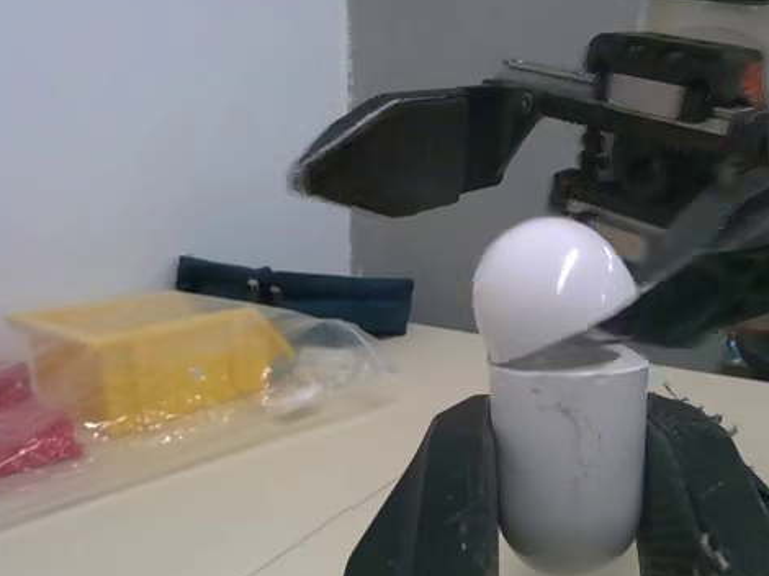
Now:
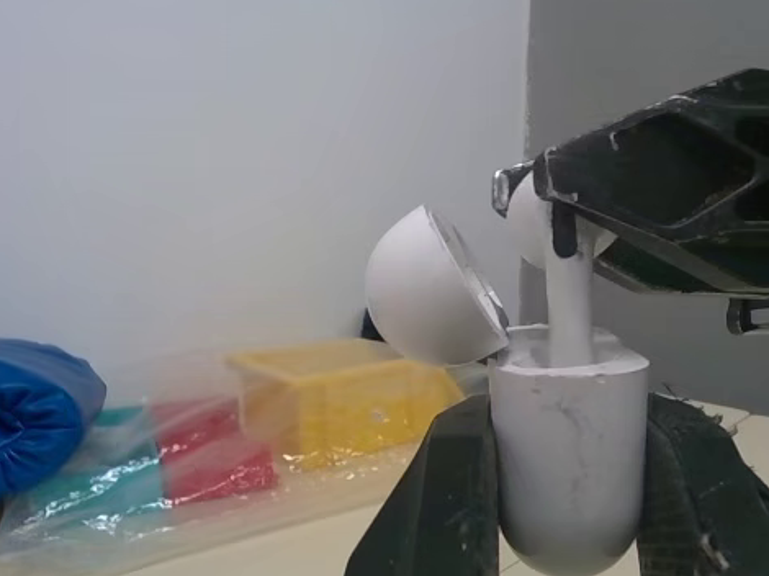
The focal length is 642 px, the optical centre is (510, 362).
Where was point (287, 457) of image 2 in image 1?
[89, 425]
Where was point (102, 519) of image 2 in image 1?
out of view
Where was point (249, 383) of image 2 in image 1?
[39, 345]
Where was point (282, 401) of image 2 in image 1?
[80, 364]
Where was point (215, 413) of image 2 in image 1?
out of view
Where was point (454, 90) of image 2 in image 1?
[266, 18]
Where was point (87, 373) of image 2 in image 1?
out of view
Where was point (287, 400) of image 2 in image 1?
[85, 362]
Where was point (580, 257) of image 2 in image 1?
moved
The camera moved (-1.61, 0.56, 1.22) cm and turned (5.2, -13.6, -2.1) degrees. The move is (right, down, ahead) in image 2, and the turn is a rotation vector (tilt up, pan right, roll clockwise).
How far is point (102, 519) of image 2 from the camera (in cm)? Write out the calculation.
In image 1: out of view, so can't triangulate
Depth ≈ 38.9 cm
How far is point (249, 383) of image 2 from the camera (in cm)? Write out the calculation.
In image 1: (39, 345)
Lens distortion: small
Without the rotation = (39, 345) rotated by (-5.2, 13.6, 2.1) degrees = (242, 390)
Parallax in x = 242 - 249 = -7 px, too small to triangulate
Depth ≈ 52.9 cm
